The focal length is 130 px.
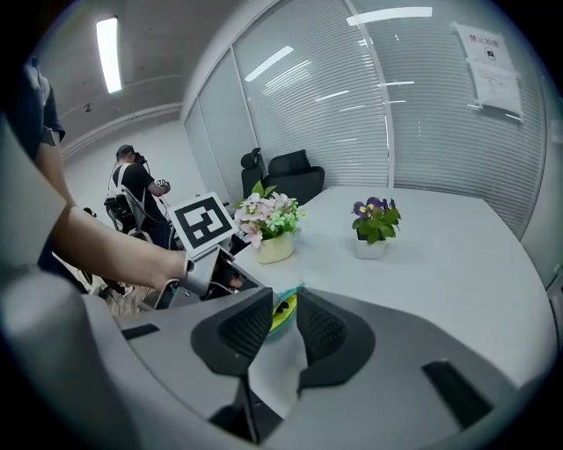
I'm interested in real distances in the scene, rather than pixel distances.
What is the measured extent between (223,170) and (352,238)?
200.0 centimetres

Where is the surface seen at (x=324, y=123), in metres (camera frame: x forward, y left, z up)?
(0.738, -0.264, 0.661)

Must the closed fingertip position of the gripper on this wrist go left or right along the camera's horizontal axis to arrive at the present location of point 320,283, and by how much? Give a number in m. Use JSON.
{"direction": "right", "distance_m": 0.091}

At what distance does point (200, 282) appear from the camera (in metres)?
0.117

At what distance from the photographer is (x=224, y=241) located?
0.160 metres

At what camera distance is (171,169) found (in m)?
2.136

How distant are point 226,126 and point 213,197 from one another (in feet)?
5.710

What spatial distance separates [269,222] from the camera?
0.289m

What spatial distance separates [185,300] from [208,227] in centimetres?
8.5

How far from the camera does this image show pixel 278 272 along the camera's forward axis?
0.349 metres

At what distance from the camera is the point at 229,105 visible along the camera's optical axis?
1124 millimetres

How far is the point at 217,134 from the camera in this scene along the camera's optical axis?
150.6cm

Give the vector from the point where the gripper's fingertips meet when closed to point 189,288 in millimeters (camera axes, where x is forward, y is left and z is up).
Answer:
(9, 93, -16)

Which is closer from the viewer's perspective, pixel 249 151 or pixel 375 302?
pixel 375 302

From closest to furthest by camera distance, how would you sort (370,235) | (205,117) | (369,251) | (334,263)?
(370,235) → (369,251) → (334,263) → (205,117)

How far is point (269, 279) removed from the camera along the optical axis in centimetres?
33.1

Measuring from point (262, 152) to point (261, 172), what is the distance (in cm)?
32.3

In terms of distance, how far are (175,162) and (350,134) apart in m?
3.107

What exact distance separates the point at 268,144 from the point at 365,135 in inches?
31.73

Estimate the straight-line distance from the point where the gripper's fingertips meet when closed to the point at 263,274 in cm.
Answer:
26.5

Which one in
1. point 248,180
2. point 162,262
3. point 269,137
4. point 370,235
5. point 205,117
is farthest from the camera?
point 205,117

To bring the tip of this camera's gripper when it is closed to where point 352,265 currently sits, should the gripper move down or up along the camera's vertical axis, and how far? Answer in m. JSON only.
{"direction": "down", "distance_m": 0.052}

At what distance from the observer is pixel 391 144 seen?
1.807ft

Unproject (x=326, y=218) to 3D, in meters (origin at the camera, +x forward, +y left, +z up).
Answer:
(0.537, -0.177, 0.021)

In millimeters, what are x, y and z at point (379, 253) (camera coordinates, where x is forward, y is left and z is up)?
(279, -231, -73)

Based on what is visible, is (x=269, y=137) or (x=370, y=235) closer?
(x=370, y=235)

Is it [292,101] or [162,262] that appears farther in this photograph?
[292,101]
